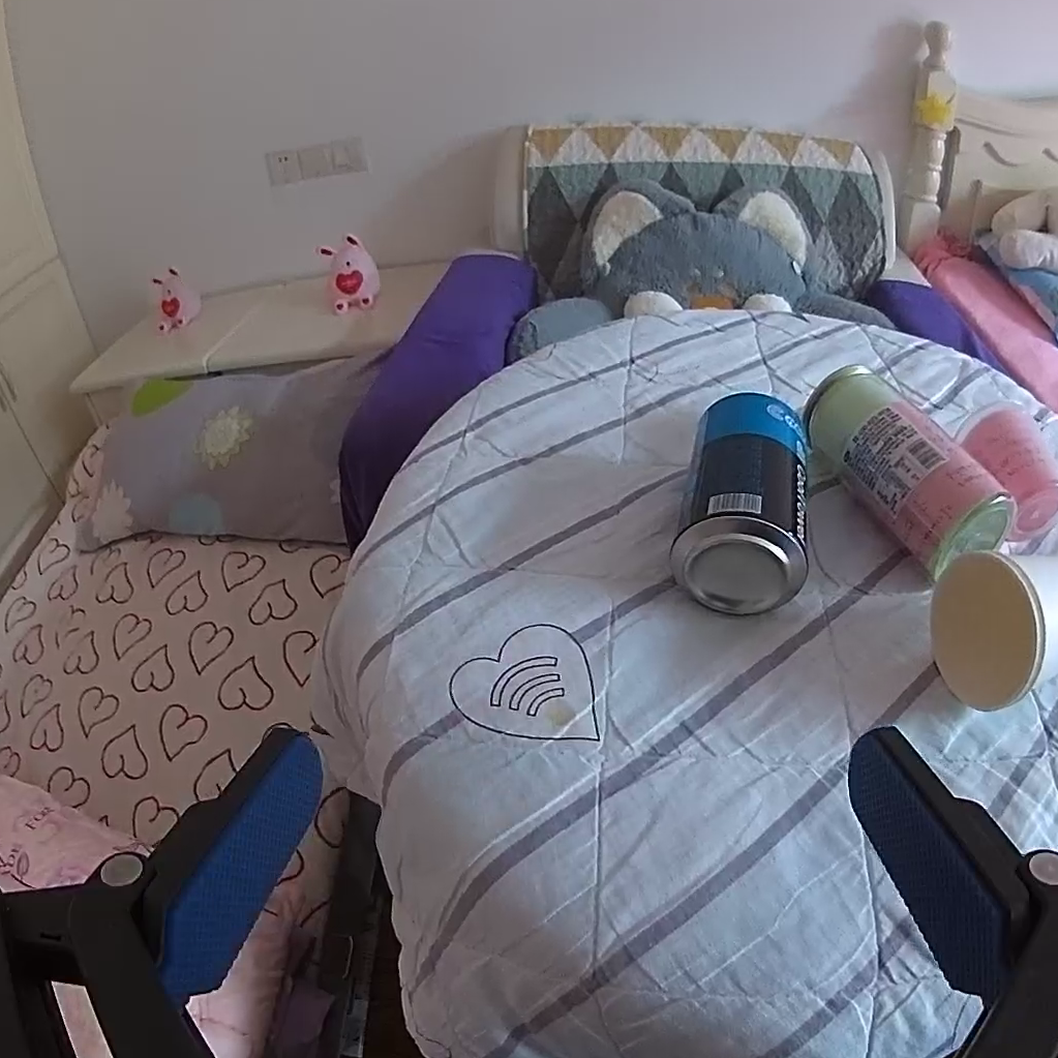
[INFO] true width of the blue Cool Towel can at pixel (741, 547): 5.8 cm.
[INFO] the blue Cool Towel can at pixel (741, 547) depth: 27.6 cm.
